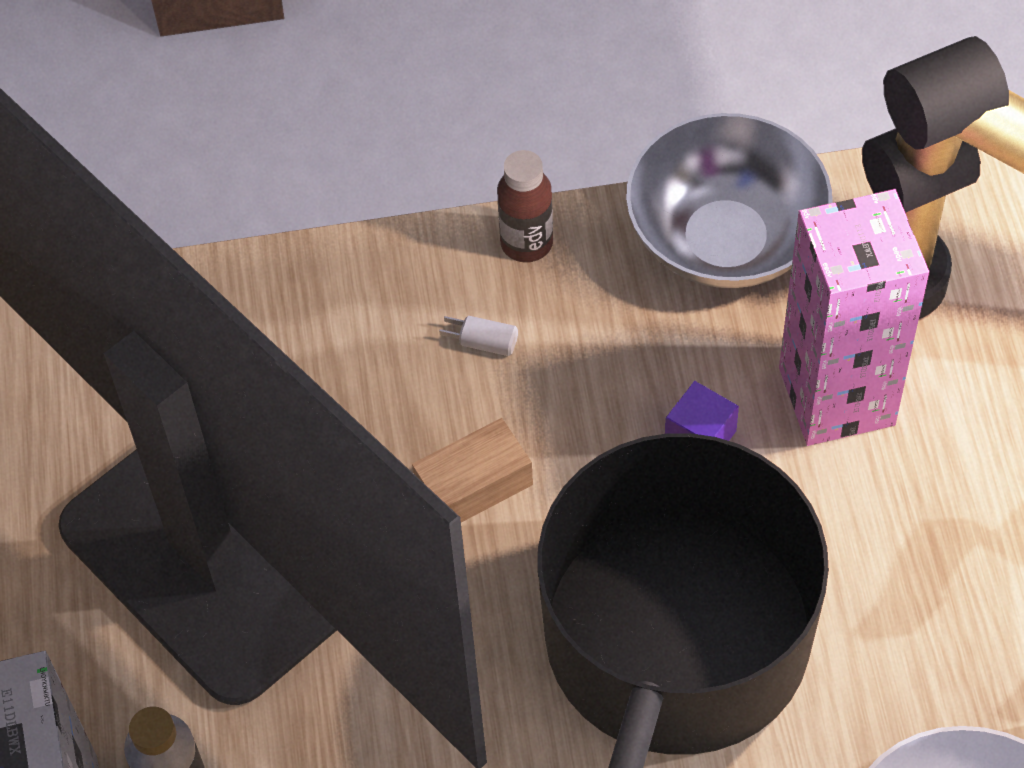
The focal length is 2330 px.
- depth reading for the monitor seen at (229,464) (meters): 1.56
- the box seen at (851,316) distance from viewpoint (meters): 1.63
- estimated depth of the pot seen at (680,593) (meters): 1.71
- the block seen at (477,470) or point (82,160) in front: block seen at (477,470)
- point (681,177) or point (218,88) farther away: point (218,88)
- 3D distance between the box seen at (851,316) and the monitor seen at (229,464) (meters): 0.44
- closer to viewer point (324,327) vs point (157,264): point (157,264)
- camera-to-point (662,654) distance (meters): 1.69
